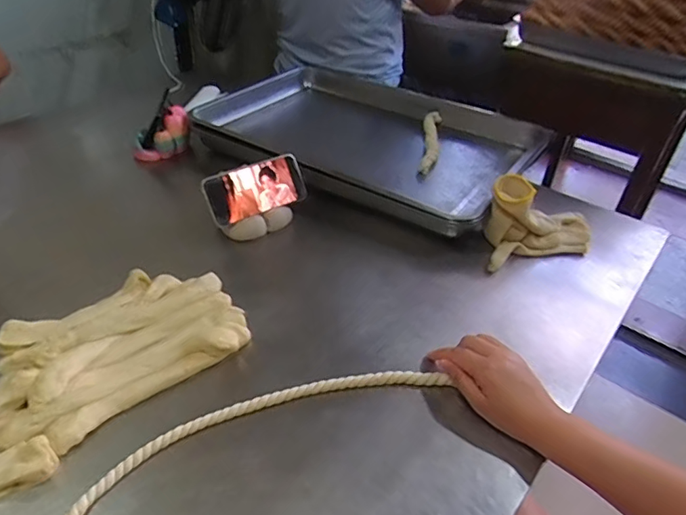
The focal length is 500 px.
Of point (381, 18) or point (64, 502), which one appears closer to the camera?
point (64, 502)

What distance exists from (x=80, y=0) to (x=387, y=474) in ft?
5.846

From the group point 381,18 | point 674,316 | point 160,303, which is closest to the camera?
point 160,303

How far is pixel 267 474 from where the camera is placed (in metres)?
0.454

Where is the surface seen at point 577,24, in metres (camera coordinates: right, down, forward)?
(0.571, -0.565, 1.211)

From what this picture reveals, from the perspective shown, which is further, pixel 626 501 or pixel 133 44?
pixel 133 44

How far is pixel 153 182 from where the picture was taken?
96.5cm

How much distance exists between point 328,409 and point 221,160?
2.062 ft

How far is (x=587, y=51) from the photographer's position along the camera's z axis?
4.010 ft

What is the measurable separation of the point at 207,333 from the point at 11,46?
4.802 ft

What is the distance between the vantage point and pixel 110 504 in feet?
1.409

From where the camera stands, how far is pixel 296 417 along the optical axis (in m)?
0.495

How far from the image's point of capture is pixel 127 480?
1.459ft

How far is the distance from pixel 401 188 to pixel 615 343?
1075mm

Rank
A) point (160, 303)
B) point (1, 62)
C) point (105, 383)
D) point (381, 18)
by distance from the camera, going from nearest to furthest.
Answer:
point (105, 383)
point (160, 303)
point (1, 62)
point (381, 18)

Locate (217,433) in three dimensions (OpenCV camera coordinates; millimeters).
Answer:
(-122, 171, 484)

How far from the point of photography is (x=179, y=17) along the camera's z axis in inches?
63.01

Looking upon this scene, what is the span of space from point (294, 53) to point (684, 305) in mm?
1607

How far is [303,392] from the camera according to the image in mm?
520

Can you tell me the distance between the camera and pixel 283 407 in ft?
1.658

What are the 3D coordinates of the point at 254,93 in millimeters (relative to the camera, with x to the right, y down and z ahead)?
(-193, -358, 1085)

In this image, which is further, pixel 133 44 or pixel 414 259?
pixel 133 44

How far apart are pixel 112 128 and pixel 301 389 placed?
163.3cm
